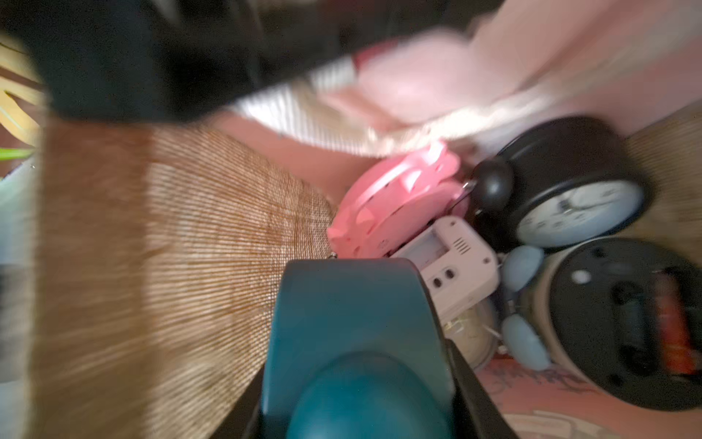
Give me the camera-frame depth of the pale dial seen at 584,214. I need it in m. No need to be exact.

Roughly 0.15 metres

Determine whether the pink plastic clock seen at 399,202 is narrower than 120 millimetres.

Yes

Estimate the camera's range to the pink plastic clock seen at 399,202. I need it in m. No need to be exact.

Roughly 0.15 metres

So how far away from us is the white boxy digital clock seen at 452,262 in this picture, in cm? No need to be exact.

Roughly 17 centimetres

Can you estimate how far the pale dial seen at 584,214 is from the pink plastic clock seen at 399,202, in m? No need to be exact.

Roughly 0.12 metres

